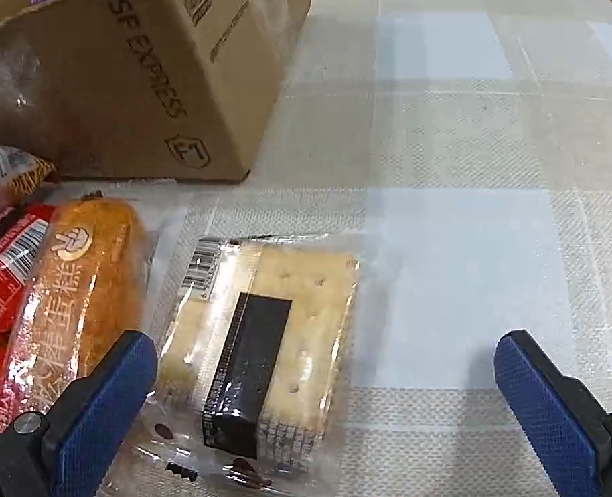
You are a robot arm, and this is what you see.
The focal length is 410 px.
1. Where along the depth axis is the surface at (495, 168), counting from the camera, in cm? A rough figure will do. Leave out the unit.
16
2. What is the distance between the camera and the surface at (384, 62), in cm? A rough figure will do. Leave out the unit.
20
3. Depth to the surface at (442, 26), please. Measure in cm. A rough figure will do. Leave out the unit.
22
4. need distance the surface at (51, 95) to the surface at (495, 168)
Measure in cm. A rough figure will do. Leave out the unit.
19
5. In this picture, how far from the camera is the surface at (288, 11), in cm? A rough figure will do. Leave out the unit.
20
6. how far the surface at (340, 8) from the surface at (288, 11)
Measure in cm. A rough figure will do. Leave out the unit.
7
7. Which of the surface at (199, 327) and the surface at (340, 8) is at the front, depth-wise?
surface at (199, 327)
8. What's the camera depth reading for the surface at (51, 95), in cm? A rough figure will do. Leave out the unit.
14
